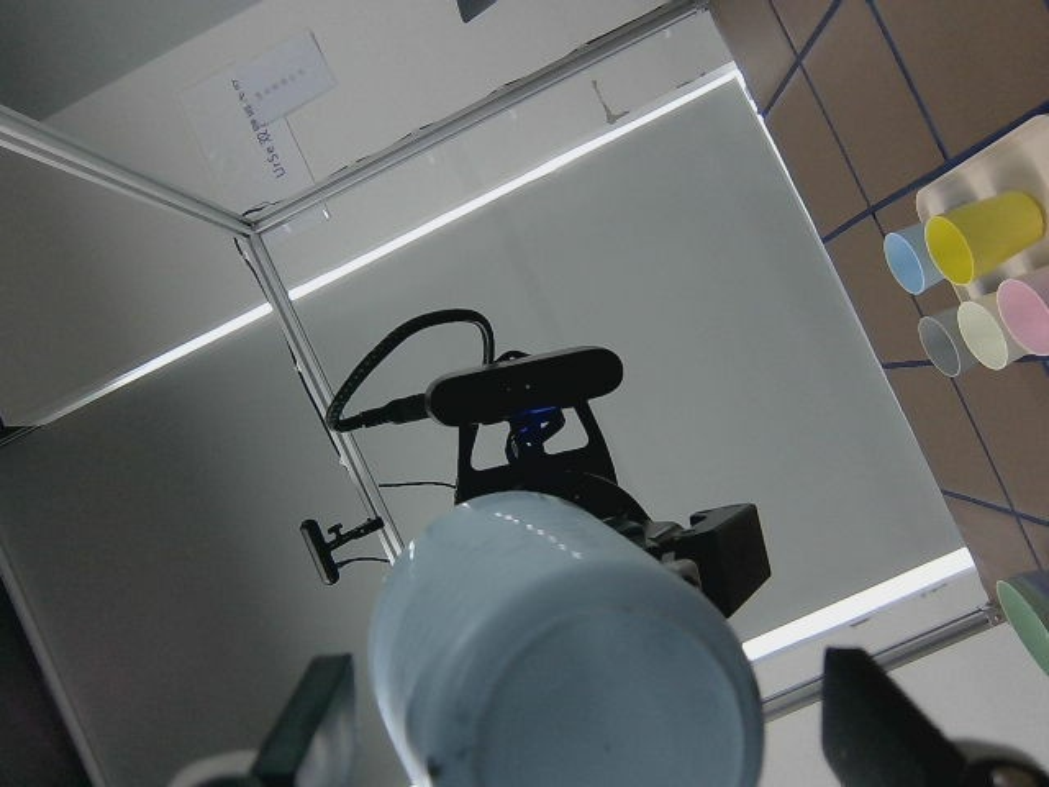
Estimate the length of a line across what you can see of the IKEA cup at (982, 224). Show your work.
True size ≈ 6.6 cm
Edges: (974, 202), (999, 265)
Apparent size = √((999 - 974)² + (265 - 202)²) = 68 px
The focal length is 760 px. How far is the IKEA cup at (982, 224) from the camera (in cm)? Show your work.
Distance = focal length × true size / apparent size = 760 × 6.6 / 68 = 73.8 cm
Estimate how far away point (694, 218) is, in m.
2.485
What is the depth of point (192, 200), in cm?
118.1
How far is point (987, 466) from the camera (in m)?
1.103
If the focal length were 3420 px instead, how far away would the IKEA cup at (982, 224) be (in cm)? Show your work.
Distance = focal length × true size / apparent size = 3420 × 6.6 / 68 = 331.9 cm
